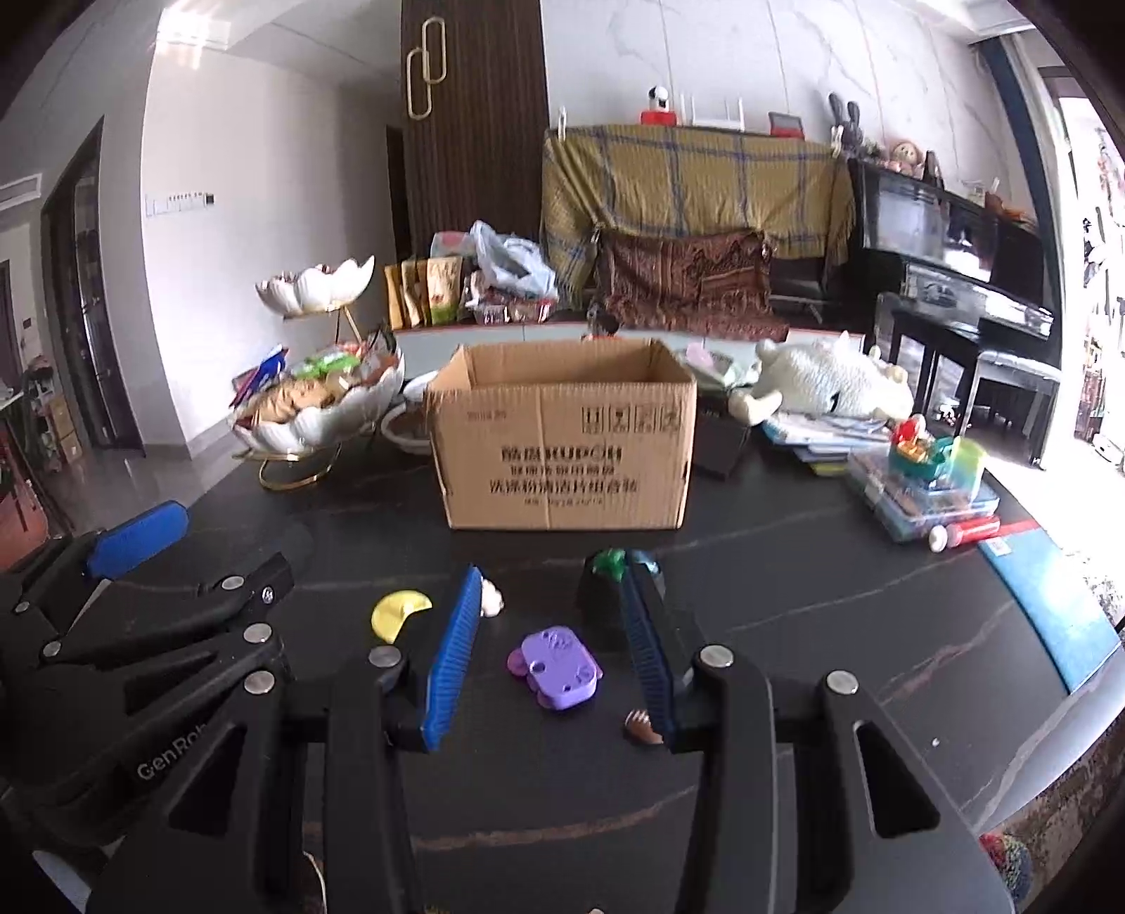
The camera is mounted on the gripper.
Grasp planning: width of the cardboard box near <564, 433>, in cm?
22.9
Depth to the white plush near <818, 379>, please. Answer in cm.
51.1
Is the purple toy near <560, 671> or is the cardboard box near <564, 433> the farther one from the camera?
cardboard box
